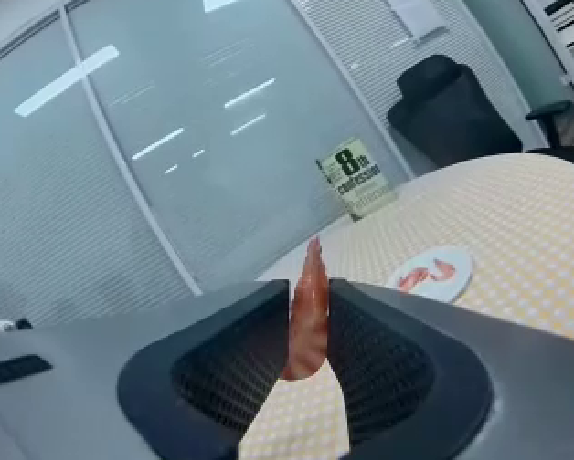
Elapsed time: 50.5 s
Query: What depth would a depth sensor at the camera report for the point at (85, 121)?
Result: Looks like 1.021 m.
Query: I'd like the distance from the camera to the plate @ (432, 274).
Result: The depth is 0.423 m.
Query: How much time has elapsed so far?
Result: So far, 50.5 seconds have elapsed.
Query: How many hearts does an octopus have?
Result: Three hearts
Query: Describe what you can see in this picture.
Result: My gripper is holding a reddish, tapered item above a table with a yellow and white checked covering, where a white plate with similar reddish pieces and an upright book sit, with a black office chair and glass panels with blinds behind.
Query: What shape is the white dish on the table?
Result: The white dish is round.
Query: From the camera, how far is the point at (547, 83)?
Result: I'd estimate 1.443 m.
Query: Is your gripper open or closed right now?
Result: Closed on an object
